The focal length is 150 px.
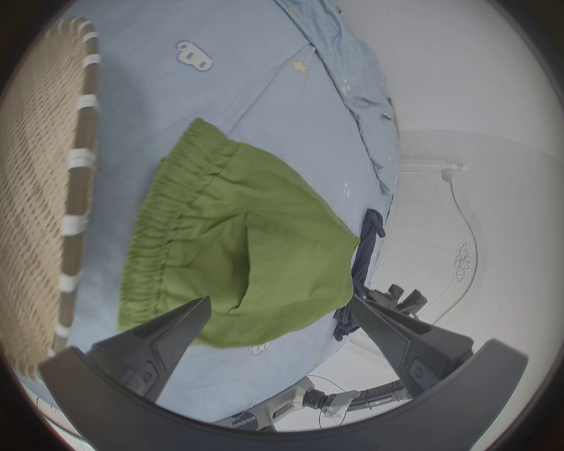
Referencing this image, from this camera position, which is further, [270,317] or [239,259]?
[270,317]

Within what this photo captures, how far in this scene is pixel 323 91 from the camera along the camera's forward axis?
25.6cm

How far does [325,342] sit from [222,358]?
0.484m

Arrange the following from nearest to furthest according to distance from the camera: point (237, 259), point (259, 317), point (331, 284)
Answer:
1. point (237, 259)
2. point (259, 317)
3. point (331, 284)

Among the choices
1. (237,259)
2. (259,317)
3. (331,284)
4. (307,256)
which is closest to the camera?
(237,259)

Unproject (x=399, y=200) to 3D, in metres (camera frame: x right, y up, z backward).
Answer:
(0.859, 0.186, -0.929)

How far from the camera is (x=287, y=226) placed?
20.9cm

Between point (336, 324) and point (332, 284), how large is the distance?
1.210ft

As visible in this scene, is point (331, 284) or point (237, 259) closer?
point (237, 259)

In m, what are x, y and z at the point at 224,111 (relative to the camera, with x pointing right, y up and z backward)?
(-0.063, 0.127, -0.139)

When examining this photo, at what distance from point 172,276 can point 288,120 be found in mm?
248

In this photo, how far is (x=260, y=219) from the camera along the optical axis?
175 millimetres

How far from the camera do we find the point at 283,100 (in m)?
0.191

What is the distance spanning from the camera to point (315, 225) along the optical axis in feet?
0.836

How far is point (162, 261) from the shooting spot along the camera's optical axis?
9.6cm

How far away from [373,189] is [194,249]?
675 millimetres

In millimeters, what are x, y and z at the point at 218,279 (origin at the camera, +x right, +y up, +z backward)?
(-59, -51, -132)

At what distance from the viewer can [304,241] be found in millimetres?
233

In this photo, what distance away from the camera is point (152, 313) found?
8.8 cm

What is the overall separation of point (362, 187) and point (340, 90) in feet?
1.004

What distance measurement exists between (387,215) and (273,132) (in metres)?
1.013

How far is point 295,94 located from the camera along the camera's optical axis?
20.5cm

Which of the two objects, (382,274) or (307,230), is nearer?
(307,230)
